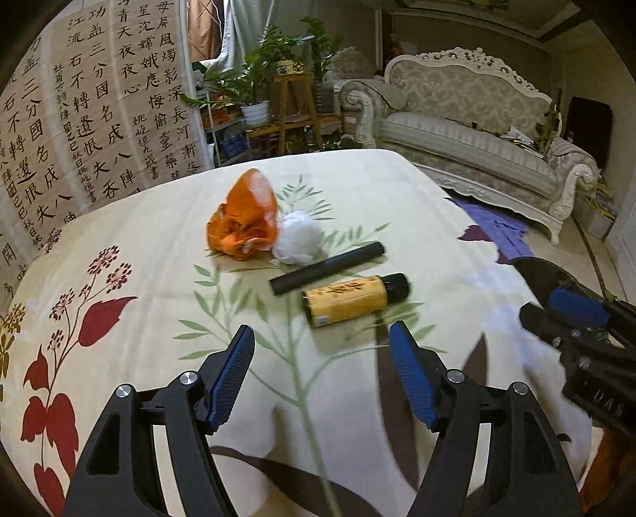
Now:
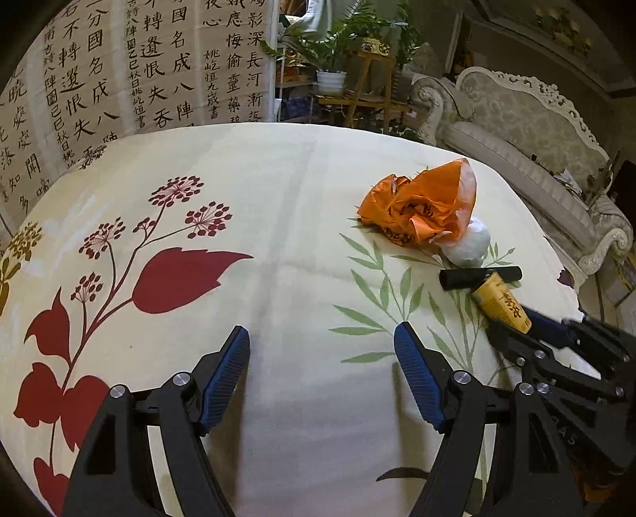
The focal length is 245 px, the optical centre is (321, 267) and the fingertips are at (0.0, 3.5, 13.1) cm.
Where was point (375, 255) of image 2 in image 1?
[214, 275]
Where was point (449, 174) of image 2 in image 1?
[240, 189]
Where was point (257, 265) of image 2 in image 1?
[140, 301]
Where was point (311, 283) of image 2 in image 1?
[168, 306]
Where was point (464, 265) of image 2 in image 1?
[297, 261]
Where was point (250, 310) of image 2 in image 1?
[133, 332]
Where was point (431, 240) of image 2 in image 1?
[246, 249]
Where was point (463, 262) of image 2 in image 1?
[290, 259]
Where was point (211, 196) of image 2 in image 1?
[122, 259]
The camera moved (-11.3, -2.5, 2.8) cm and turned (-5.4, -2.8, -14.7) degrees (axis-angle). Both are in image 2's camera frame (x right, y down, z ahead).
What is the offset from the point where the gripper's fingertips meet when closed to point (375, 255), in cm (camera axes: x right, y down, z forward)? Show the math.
Match in image 1: (214, 275)
Lens distortion: small
Without the rotation = (214, 275) rotated by (5.4, 2.8, 14.7) degrees = (232, 227)
Parallax in x = 232 − 375 = -143 px
Pixels from centre = 232 − 321 = -89 px
Depth = (focal length × move right − pixels from centre × move ahead) / parallax = (245 × (-11.3) − (-89) × 2.8) / (-143) = (-2768.5 − (-249.2)) / (-143) = -2519.3 / (-143) = 17.6 cm
Right of the camera = (x − centre x) × depth / focal length = (375 − 321) × 17.6 / 245 = 3.9 cm
Down from the camera = (y − centre y) × depth / focal length = (255 − 267) × 17.6 / 245 = -0.9 cm
From the fingertips = (right, down, depth) − fingertips = (3.9, -0.9, 17.6) − (0.0, 3.5, 13.1) = (3.9, -4.4, 4.5) cm
Would closing now pinch that exact spot? no
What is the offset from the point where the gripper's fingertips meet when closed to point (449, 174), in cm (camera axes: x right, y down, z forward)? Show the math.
Match in image 1: (240, 189)
Lens distortion: too large to triangulate
Estimated depth ≈ 13.2 cm
Right of the camera ≈ 8.1 cm
Down from the camera ≈ -5.9 cm
From the fingertips = (right, down, depth) − fingertips = (8.1, -5.9, 13.2) − (0.0, 3.5, 13.1) = (8.1, -9.4, 0.1) cm
Would closing now pinch that exact spot? no
